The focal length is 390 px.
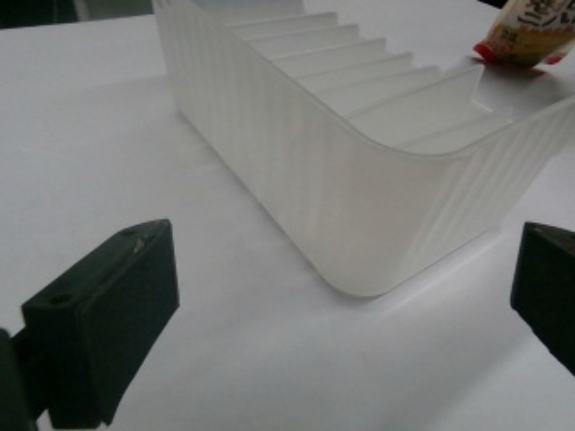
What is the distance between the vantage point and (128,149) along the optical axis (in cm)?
26.5

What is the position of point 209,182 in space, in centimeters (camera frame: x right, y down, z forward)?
(-4.8, -2.1, 24.7)

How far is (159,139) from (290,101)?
152 mm

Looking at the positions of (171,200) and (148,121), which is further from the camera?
(148,121)

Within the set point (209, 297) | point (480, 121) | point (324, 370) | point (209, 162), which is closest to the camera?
point (324, 370)

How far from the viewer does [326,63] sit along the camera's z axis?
281 mm

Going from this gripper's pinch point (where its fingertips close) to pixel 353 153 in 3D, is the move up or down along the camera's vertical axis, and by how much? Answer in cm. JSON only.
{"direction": "up", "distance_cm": 2.9}

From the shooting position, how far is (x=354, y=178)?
0.14m

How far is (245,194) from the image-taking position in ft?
0.79

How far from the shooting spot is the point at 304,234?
192 mm

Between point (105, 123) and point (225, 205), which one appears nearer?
point (225, 205)

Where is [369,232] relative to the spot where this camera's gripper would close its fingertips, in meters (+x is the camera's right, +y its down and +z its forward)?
(0.017, -0.001, 0.039)

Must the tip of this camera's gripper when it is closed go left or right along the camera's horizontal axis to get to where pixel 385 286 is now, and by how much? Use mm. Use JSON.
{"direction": "right", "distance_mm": 30}

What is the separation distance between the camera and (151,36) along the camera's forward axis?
388mm

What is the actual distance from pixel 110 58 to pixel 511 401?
38.7 centimetres

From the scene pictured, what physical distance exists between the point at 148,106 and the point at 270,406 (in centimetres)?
24.1

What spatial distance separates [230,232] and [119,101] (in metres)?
0.16

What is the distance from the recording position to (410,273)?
0.19 meters

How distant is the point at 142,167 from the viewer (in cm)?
25.3

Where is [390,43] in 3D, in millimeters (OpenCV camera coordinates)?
(116, -193, 431)

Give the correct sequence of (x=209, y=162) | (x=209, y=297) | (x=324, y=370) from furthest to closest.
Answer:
1. (x=209, y=162)
2. (x=209, y=297)
3. (x=324, y=370)

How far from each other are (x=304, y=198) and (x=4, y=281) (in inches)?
5.77

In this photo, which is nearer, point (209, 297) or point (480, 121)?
point (209, 297)

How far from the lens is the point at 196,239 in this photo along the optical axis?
0.21 meters

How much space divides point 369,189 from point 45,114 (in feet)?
0.86

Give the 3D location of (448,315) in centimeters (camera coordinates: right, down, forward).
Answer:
(7.8, 4.8, 18.5)

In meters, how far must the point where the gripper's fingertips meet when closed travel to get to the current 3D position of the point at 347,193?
0.04
